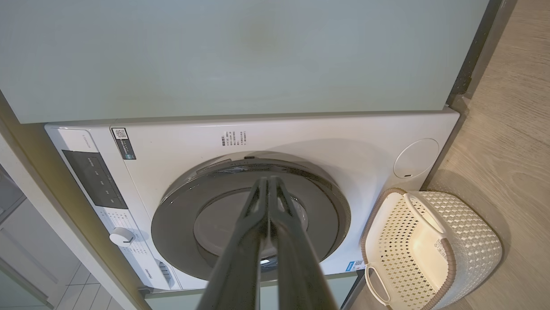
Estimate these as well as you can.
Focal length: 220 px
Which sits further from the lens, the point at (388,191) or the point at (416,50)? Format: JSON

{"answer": "point at (388,191)"}

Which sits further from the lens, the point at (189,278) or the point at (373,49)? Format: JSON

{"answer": "point at (189,278)"}

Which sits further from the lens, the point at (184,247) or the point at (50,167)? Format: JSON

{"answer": "point at (184,247)"}

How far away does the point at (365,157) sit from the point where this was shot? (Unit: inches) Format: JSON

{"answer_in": 18.4}

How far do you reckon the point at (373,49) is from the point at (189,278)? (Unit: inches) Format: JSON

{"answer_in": 30.1}

